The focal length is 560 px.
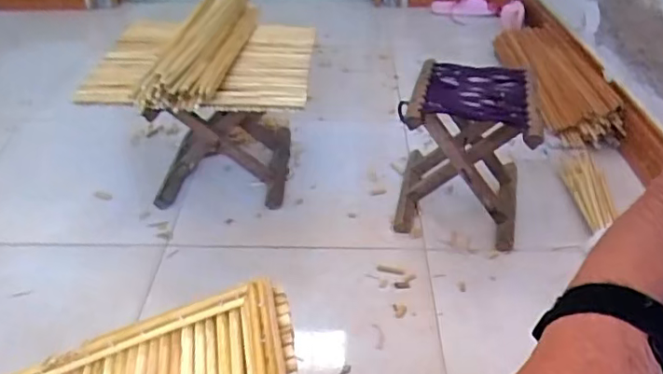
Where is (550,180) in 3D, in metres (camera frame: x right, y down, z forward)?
(0.440, -0.013, 1.141)

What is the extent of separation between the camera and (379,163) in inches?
47.52

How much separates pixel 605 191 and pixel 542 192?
0.126 metres

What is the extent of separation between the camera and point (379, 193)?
1.147 metres

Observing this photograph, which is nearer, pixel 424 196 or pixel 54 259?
pixel 54 259

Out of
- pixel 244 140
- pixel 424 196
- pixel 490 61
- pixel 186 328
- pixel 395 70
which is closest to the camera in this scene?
pixel 186 328

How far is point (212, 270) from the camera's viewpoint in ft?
3.268

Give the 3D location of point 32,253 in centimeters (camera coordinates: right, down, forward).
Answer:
(-51.9, 11.5, 96.8)

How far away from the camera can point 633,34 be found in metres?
1.088

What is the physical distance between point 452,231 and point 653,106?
0.483 m

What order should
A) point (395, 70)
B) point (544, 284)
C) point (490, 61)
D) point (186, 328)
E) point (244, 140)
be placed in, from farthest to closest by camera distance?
1. point (490, 61)
2. point (395, 70)
3. point (244, 140)
4. point (544, 284)
5. point (186, 328)

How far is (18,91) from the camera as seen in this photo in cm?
175.0

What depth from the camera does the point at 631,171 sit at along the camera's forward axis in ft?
3.735

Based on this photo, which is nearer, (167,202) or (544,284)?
(544,284)

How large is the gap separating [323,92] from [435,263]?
60.2cm

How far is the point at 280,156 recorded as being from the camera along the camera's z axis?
1.208 metres

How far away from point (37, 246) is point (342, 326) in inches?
22.00

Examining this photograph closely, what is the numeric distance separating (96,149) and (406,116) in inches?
32.37

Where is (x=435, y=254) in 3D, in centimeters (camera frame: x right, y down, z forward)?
(18.5, 11.9, 100.6)

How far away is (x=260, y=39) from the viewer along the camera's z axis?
3.673 ft

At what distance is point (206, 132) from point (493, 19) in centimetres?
93.4

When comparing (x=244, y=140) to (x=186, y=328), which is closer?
(x=186, y=328)

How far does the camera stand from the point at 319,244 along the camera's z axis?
1.033 m
